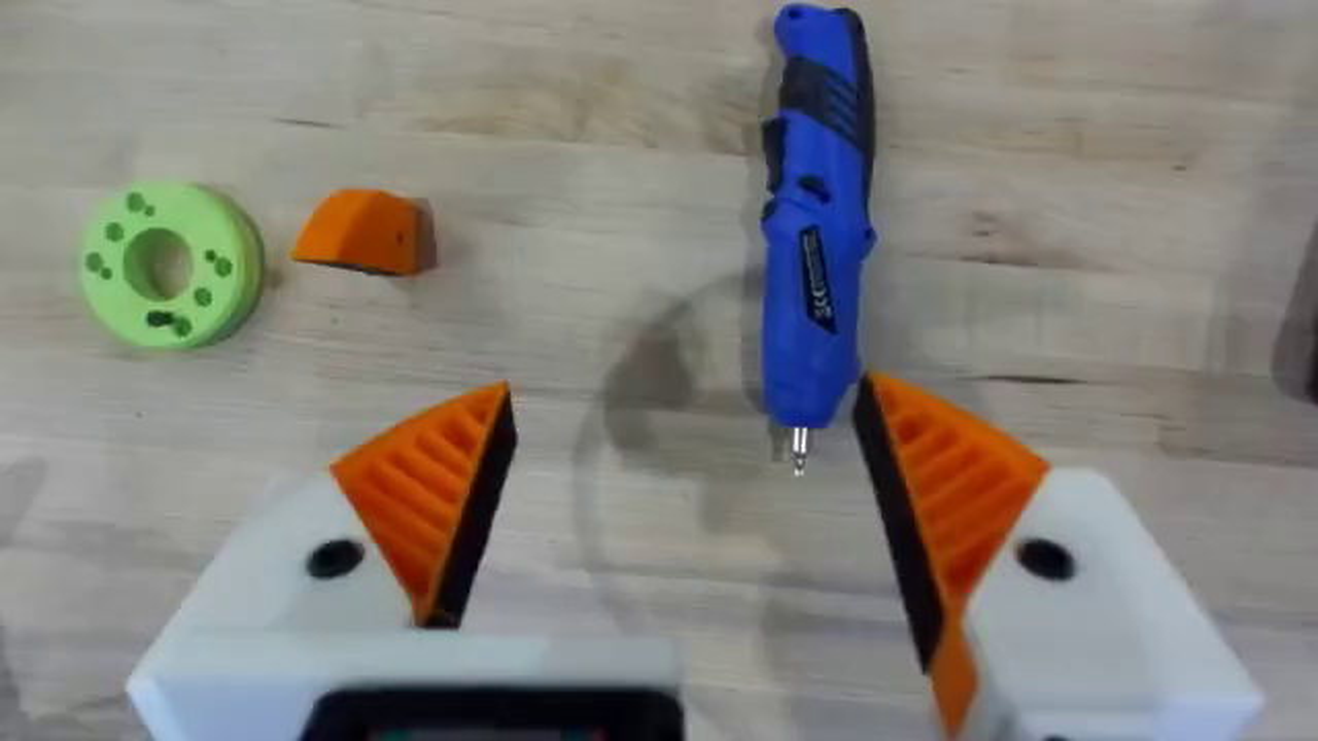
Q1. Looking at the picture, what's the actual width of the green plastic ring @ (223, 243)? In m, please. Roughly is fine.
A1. 0.09 m

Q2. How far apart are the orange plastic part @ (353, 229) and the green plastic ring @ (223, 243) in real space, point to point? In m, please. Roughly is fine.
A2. 0.11 m

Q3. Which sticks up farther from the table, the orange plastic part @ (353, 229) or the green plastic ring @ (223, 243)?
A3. the orange plastic part

